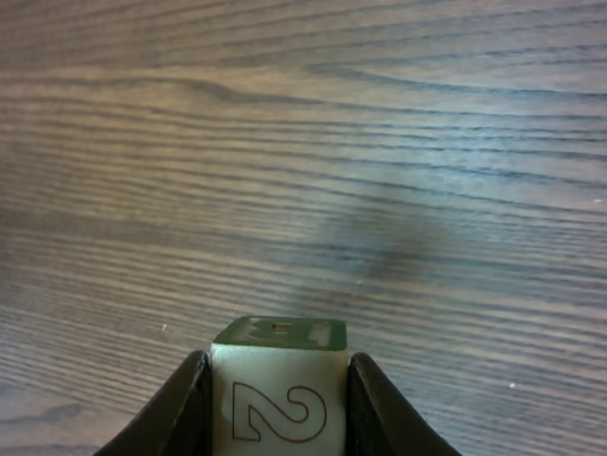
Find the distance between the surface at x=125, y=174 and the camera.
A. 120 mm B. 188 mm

B.

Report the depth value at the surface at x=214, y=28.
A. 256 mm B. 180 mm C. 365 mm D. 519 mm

B.

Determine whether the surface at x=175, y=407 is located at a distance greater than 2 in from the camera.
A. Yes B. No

A.

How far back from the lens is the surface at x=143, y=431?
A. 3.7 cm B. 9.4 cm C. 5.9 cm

C.

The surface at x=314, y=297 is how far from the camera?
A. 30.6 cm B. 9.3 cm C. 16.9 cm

C.

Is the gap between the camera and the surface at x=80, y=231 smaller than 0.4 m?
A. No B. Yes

B.

